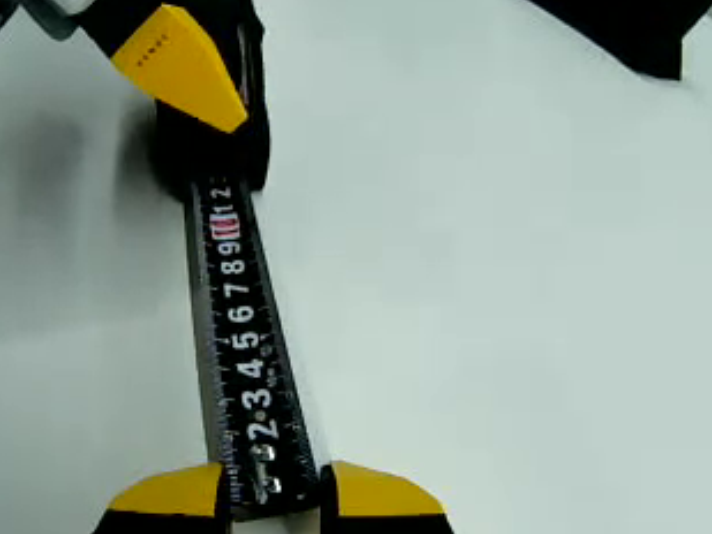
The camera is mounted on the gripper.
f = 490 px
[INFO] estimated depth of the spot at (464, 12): 38.9 cm
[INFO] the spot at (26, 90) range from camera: 25.0 cm
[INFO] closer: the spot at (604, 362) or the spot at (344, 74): The spot at (604, 362)
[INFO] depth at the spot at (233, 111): 15.6 cm
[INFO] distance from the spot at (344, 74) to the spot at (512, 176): 12.1 cm
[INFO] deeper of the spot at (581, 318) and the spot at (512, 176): The spot at (512, 176)
